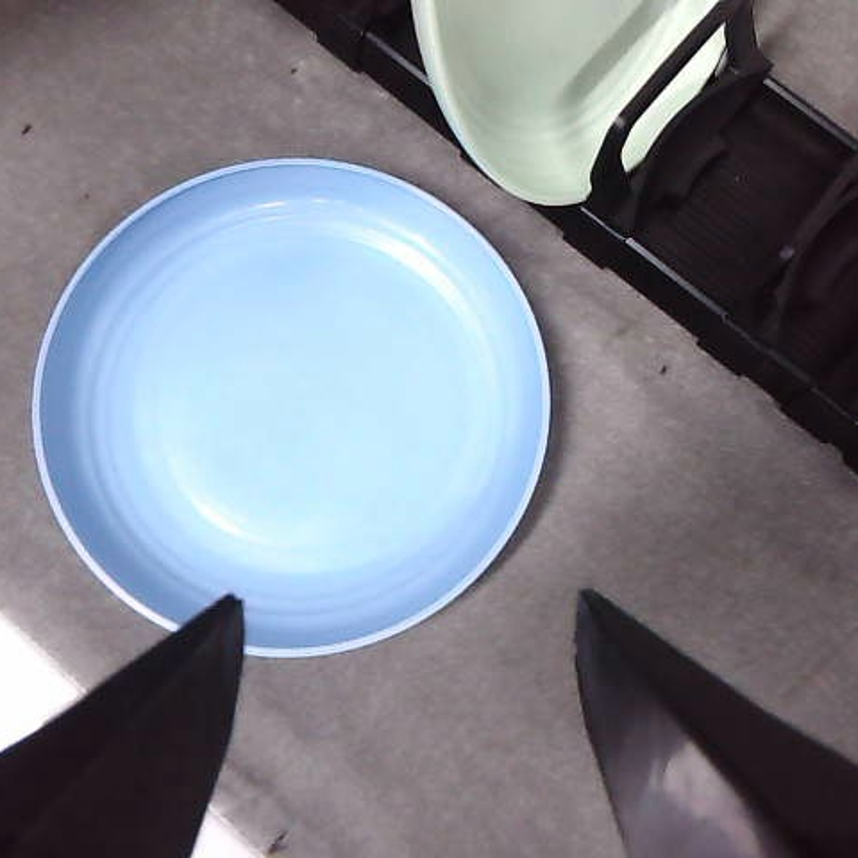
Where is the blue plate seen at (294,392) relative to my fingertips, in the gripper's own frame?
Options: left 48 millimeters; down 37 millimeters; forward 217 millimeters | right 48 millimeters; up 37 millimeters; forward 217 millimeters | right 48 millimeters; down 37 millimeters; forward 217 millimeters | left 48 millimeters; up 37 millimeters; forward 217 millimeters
left 48 millimeters; down 37 millimeters; forward 217 millimeters
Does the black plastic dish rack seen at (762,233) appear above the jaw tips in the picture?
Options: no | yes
yes
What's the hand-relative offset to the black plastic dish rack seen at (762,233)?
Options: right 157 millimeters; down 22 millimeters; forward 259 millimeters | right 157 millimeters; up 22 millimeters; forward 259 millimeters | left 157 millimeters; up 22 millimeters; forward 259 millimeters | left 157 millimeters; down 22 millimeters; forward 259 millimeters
right 157 millimeters; up 22 millimeters; forward 259 millimeters
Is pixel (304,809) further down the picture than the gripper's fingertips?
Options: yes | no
yes
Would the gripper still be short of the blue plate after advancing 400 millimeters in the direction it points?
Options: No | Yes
No
